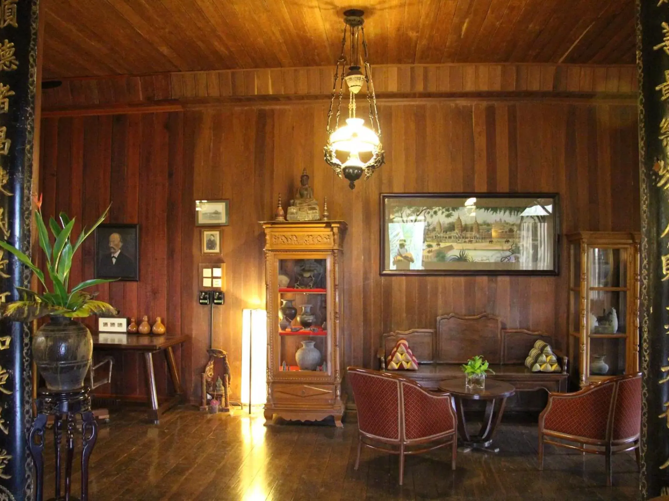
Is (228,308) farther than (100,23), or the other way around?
(228,308)

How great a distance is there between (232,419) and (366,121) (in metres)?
3.45

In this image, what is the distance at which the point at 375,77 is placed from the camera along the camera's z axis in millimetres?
5476

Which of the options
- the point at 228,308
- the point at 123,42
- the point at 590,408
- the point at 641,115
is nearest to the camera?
the point at 641,115

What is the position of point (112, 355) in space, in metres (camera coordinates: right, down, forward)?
(-2.53, 1.20, 5.94)

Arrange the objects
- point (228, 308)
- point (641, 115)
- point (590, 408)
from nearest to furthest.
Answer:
point (641, 115), point (590, 408), point (228, 308)

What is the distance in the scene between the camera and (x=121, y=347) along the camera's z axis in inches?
201

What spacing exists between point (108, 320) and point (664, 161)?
5.38 metres

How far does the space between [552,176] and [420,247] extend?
1607 mm

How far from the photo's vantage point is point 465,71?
5397mm

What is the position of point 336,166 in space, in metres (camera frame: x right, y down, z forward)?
(0.02, -0.72, 4.46)

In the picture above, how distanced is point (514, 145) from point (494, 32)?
1359 mm

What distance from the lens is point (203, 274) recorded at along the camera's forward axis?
5.78 m

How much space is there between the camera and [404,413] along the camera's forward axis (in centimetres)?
385

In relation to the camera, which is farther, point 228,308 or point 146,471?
point 228,308

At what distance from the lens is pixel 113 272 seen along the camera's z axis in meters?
5.93

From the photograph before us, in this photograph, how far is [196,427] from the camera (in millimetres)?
5037

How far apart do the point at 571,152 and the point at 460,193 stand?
1.27 metres

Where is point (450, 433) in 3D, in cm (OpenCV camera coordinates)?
(88, 140, 398)

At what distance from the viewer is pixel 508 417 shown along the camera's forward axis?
17.6ft

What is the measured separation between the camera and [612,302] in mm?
5233

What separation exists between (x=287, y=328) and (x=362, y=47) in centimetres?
285

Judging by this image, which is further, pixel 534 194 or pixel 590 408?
pixel 534 194
